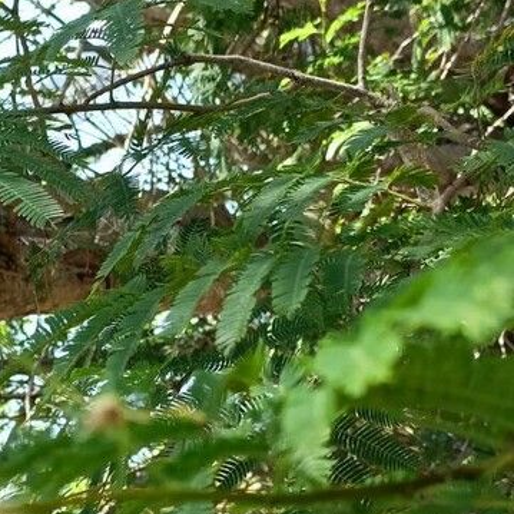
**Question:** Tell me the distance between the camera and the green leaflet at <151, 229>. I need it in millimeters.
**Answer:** roughly 560 mm

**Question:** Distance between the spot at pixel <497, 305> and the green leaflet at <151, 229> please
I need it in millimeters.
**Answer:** roughly 281 mm

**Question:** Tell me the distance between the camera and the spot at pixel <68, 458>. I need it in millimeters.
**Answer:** roughly 295 mm

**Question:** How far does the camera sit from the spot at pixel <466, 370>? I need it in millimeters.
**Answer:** roughly 303 mm

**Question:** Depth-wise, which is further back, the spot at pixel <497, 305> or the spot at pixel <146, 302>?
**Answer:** the spot at pixel <146, 302>

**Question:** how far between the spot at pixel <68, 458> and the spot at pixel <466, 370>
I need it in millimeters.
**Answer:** roughly 66 mm

